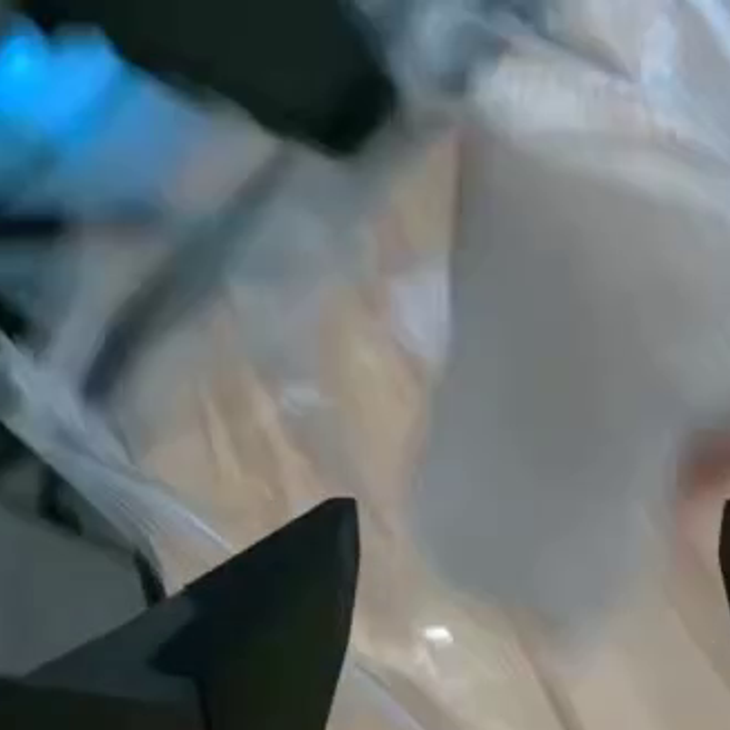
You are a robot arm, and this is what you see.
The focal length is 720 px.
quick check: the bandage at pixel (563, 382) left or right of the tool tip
right
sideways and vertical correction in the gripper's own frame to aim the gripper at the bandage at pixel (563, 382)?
right: 4.6 centimeters / down: 9.6 centimeters
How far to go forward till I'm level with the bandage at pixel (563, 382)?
34.9 centimeters
